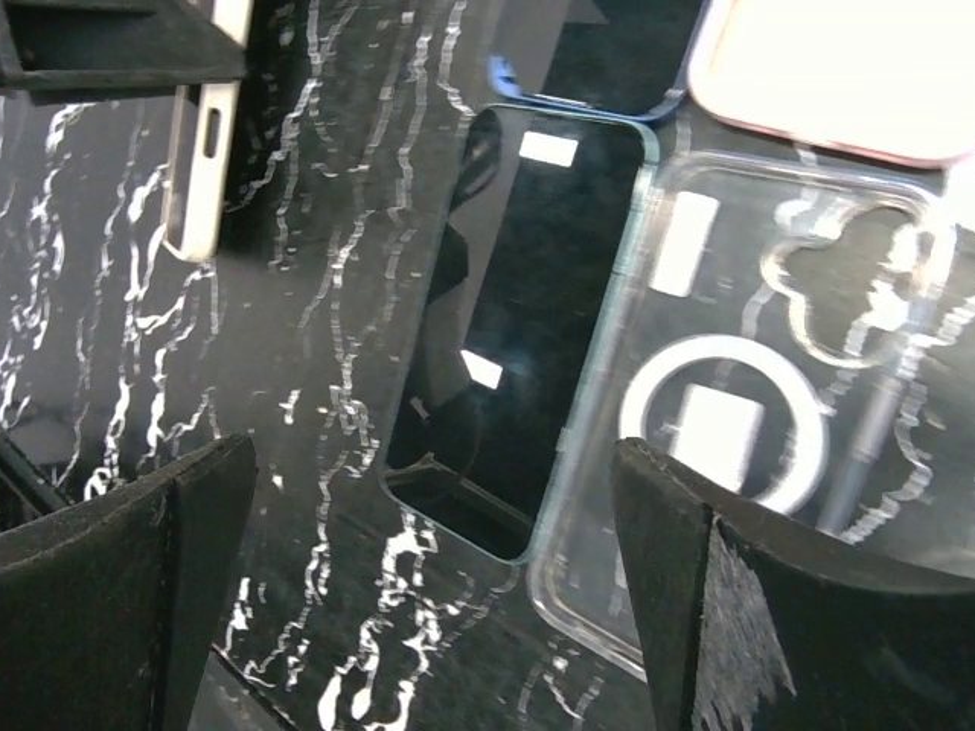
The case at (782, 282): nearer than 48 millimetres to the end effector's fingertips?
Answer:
No.
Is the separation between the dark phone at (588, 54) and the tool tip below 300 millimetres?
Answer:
Yes.
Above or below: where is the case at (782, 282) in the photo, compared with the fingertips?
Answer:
Above.
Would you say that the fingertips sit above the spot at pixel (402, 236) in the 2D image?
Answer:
No.
